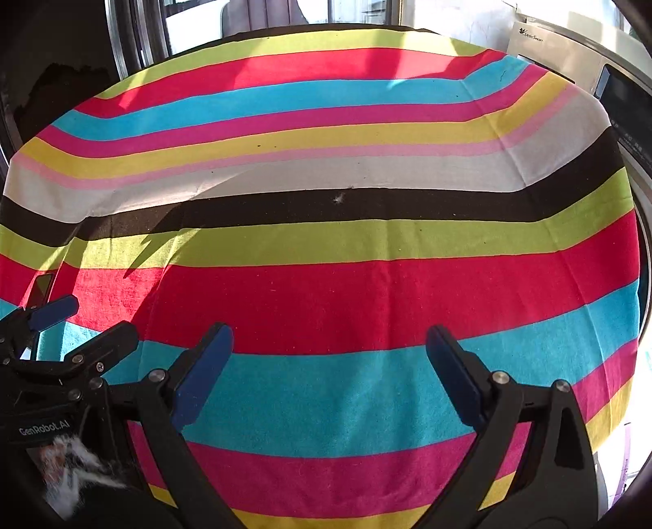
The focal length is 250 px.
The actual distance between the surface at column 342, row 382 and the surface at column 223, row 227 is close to 16cm.
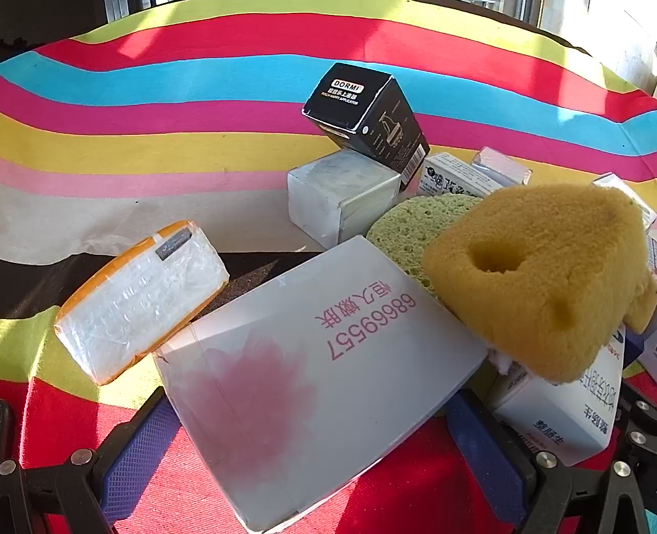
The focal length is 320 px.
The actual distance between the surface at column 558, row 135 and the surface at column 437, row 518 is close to 39cm.
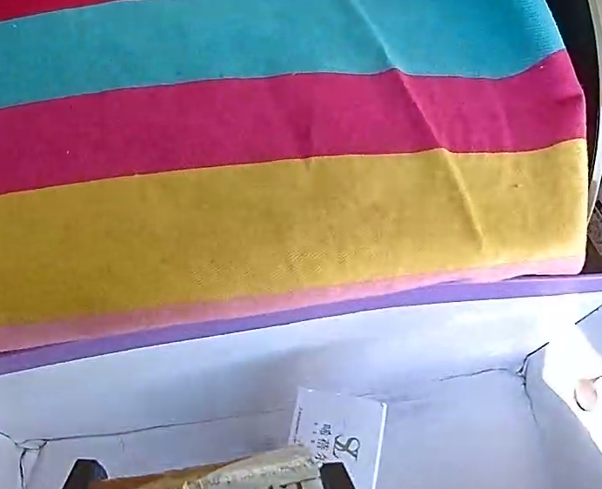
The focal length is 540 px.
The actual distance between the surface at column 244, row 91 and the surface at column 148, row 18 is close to 6cm.
